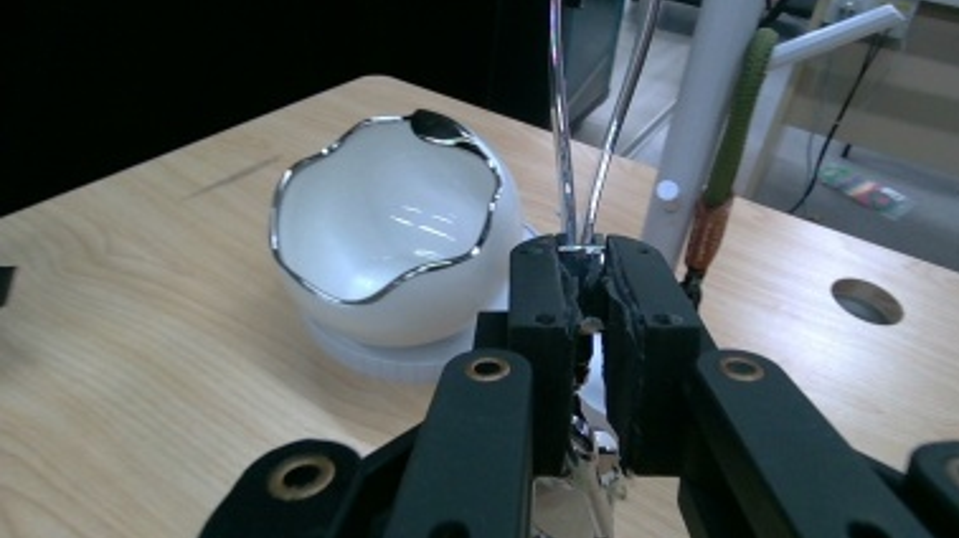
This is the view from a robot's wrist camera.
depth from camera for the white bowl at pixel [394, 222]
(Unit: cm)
34.3 cm

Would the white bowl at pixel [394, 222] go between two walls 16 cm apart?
Yes

